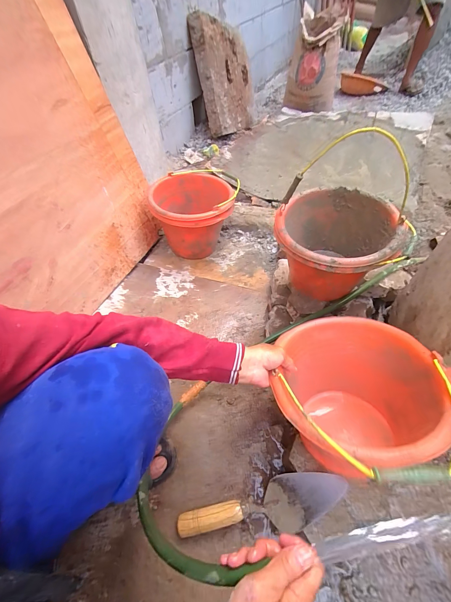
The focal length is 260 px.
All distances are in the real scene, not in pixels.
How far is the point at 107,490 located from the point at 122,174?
2.781ft

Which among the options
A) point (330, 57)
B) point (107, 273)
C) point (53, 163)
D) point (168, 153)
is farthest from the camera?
point (330, 57)

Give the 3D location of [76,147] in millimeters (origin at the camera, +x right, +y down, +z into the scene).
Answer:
(-389, -399, 667)

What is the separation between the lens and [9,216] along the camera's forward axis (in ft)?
1.886

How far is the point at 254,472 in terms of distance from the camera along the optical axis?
562 millimetres

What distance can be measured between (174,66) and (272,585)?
1717 mm

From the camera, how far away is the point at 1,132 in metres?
0.529

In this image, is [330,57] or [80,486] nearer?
[80,486]

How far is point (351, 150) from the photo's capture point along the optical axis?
139.3cm

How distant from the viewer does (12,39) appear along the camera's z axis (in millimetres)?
513

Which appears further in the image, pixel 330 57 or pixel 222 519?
pixel 330 57

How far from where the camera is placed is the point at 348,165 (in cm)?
143.2

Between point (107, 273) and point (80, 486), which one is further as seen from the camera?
point (107, 273)

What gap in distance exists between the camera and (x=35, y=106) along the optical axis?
0.564m

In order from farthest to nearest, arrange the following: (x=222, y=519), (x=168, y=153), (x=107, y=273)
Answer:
(x=168, y=153) → (x=107, y=273) → (x=222, y=519)

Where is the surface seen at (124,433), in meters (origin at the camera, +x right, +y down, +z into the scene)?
(-0.089, 0.117, 0.225)

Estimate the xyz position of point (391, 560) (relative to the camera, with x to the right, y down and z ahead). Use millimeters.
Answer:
(304, 474, 467)

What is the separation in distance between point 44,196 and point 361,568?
40.29 inches

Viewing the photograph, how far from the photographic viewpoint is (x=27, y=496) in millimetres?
226

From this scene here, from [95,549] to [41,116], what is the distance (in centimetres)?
91.2

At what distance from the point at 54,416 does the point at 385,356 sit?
545 mm

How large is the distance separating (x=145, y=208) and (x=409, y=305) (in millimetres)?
882

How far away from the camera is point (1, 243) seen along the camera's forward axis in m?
0.571
